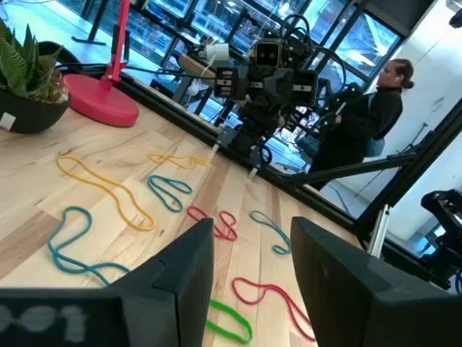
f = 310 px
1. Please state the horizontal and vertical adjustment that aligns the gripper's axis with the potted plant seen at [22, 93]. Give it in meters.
left 0.242 m and up 0.025 m
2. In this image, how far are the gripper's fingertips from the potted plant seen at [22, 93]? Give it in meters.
0.360 m
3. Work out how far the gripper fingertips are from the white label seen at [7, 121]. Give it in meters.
0.388 m
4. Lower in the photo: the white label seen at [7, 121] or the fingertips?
the fingertips
